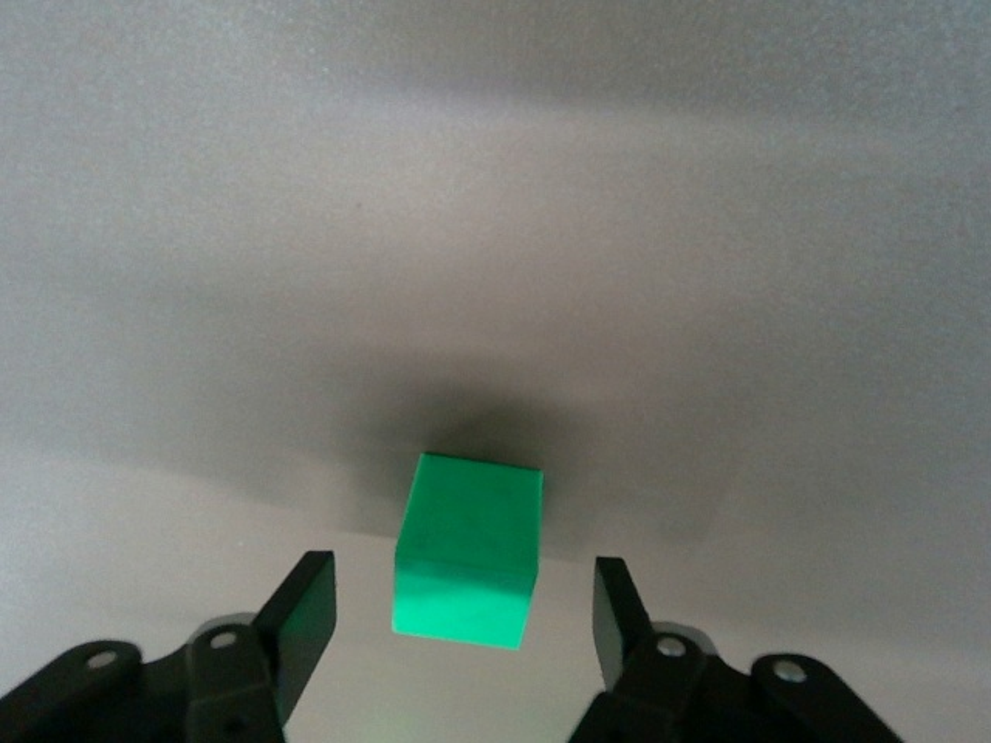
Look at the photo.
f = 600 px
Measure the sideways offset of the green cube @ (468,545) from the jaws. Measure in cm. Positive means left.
-0.3
